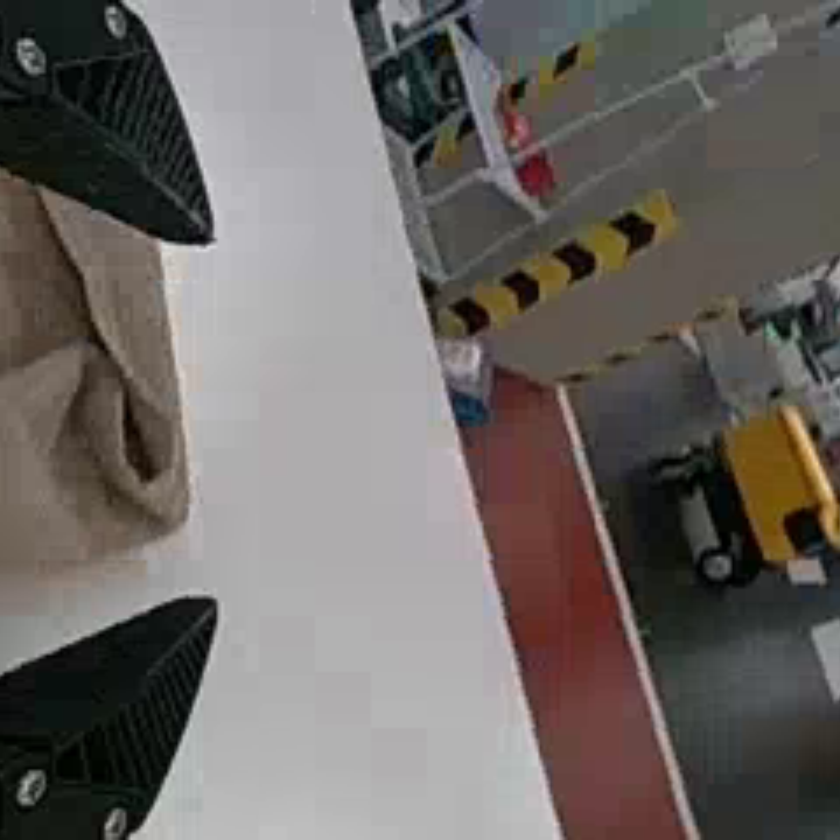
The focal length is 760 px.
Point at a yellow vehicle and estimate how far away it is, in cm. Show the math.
Pixel: (750, 484)
Edges: (722, 431), (781, 566)
Size in the image = sqrt((781 - 722)^2 + (566 - 431)^2) = 147 px
Physical size ≈ 73.8 cm
Distance from the camera = focal length * physical size / size in the image = 760 * 73.8 / 147 = 381.6 cm
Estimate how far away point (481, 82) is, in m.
2.15
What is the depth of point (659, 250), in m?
2.25
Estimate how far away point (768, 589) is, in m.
5.34
